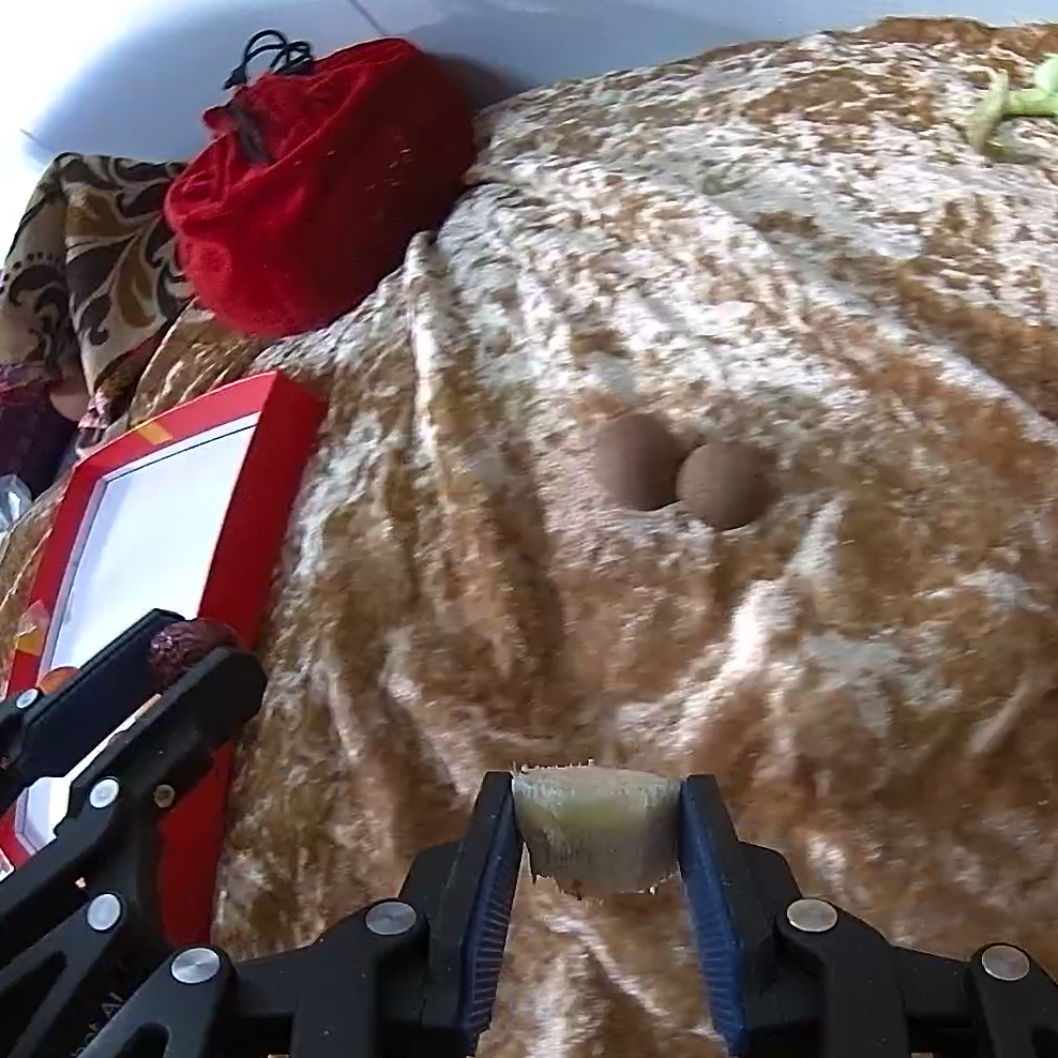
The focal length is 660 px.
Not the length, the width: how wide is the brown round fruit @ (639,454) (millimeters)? Probably around 21 mm.
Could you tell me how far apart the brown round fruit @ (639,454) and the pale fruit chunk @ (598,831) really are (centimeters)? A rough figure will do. 9 cm or so.
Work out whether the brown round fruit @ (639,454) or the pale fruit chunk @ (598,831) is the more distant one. The brown round fruit, it's more distant.
